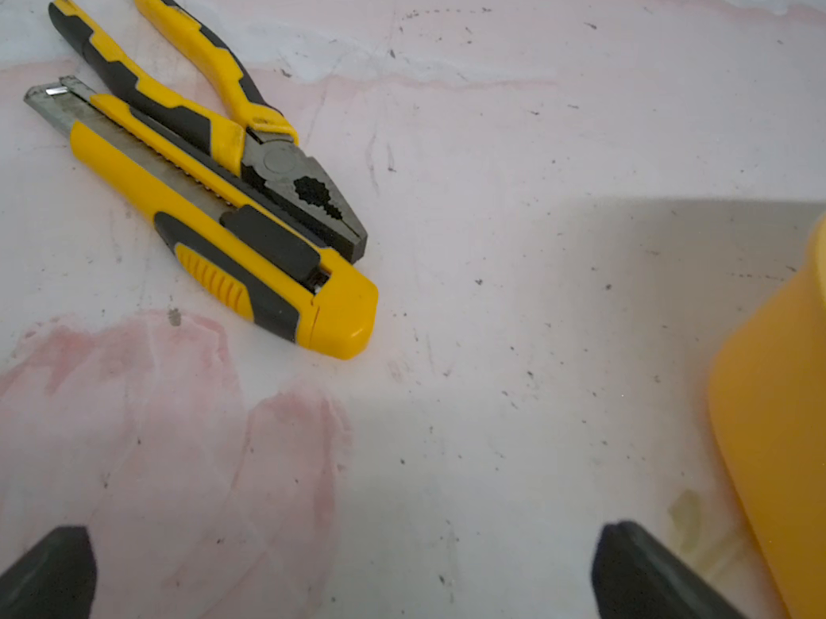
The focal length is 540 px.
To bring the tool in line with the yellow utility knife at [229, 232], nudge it left.
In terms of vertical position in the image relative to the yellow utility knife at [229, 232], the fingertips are further down.
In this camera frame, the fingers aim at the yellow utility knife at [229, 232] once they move up.
